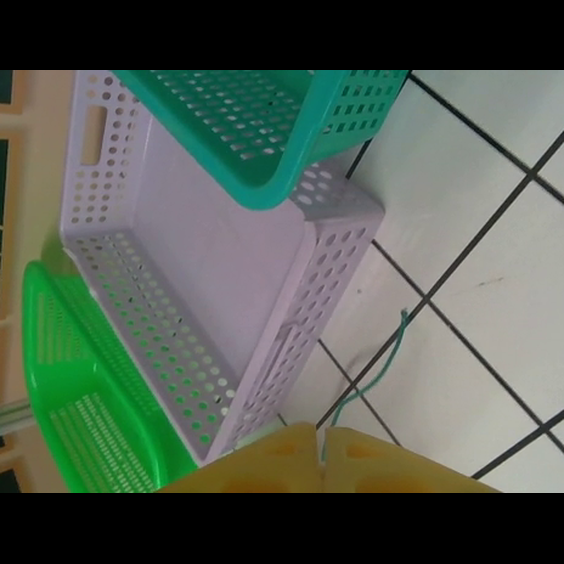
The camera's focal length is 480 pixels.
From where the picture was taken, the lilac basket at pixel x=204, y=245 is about 48.5 cm away.
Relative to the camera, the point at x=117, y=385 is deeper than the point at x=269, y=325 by 16.6 cm.
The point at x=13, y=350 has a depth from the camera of 81.2 cm.
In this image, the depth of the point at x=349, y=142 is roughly 27.9 cm.
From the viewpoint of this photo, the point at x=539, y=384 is 25.9 cm away.
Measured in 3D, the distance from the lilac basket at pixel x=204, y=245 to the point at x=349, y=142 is 24.1 cm.
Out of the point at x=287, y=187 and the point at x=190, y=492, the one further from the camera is the point at x=287, y=187.
